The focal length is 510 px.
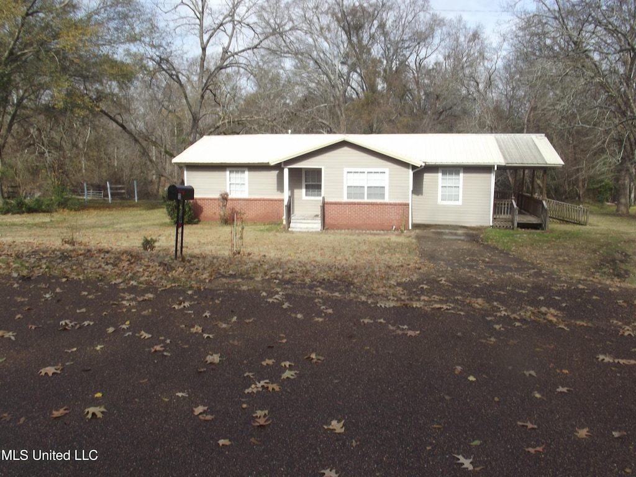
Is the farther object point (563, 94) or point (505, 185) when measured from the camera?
point (505, 185)

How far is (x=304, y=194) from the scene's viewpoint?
70.9 ft

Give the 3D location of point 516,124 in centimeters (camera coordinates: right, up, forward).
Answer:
(1542, 886, 3941)

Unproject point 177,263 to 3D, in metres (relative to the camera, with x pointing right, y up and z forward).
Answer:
(-2.68, -0.47, 9.65)

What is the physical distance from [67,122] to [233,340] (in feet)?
97.9

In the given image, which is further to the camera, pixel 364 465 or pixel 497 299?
pixel 497 299

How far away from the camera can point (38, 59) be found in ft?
83.9

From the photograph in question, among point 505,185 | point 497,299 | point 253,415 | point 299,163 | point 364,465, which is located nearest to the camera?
point 364,465

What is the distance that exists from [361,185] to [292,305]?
1355cm

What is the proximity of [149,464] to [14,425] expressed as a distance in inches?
44.0

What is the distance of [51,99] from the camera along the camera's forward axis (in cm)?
2802

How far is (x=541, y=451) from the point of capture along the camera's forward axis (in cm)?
346

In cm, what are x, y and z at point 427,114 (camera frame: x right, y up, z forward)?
(932, 1060, 4338)

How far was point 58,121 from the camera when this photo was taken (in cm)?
3044

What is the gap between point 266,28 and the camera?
112ft

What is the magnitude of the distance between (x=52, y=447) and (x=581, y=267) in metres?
11.7

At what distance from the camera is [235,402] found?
13.2 feet

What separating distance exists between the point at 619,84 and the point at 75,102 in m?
28.8

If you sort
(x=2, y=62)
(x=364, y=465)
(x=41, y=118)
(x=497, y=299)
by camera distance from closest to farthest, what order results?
(x=364, y=465), (x=497, y=299), (x=2, y=62), (x=41, y=118)

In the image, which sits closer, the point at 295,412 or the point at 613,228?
the point at 295,412

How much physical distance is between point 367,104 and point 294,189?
2276 centimetres

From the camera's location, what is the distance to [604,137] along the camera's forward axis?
2670cm

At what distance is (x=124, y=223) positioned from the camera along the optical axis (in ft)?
76.1
